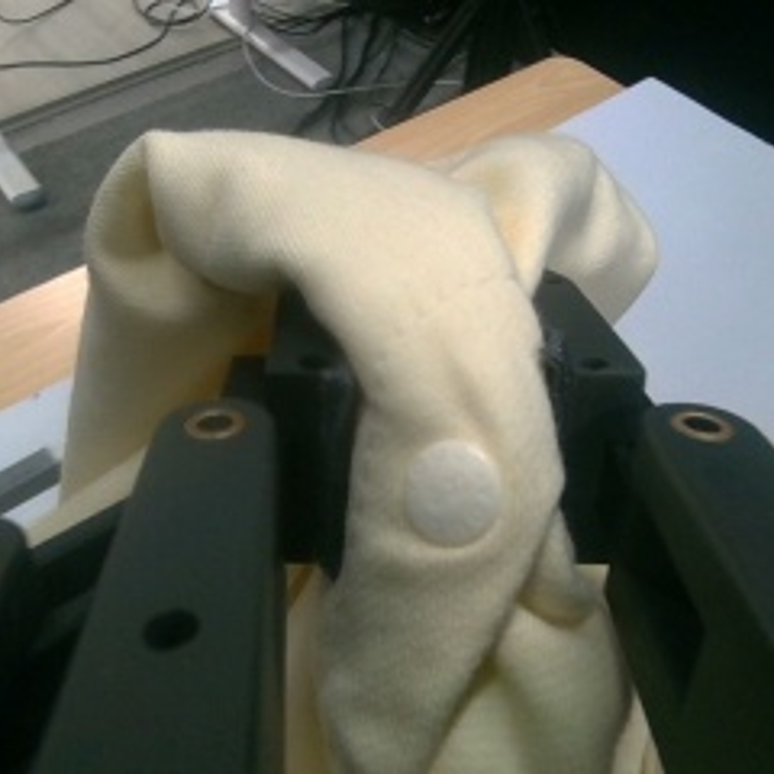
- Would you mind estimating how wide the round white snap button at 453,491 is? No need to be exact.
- Around 1 cm, I'd say.
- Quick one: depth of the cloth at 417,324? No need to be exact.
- Estimated at 8 cm.
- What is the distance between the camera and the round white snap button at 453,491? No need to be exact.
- That's 8 cm.
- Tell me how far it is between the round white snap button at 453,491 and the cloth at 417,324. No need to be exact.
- Roughly 2 cm in a straight line.
